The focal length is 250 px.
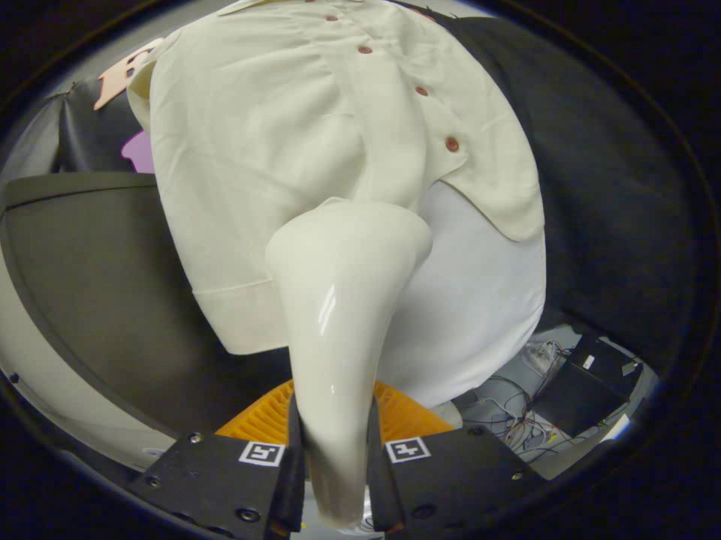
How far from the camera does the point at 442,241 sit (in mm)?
216

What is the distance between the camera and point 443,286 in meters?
0.221

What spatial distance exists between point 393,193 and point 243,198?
109 millimetres

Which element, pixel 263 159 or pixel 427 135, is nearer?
pixel 263 159

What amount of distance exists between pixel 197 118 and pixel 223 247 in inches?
5.07

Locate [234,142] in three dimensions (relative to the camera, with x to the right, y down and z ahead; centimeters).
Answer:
(-8.9, -11.1, 14.1)

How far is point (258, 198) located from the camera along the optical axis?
0.499ft

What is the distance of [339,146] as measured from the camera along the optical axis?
6.21 inches

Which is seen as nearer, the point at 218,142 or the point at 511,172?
the point at 218,142

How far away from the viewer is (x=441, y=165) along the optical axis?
20.4 centimetres

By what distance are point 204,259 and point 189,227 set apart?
28 millimetres

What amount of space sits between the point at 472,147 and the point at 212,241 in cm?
26.0

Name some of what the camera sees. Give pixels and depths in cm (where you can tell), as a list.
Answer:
- glossy white garment steamer (338,315)
- dark curved panel (98,277)
- cream button-up shirt (270,142): 14.9 cm

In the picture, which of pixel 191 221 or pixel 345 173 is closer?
pixel 191 221

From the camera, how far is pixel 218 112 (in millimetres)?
129

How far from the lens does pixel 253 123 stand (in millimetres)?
141

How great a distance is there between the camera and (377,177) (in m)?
0.174

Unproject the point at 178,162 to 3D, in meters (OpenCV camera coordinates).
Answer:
(-0.129, -0.093, 0.126)
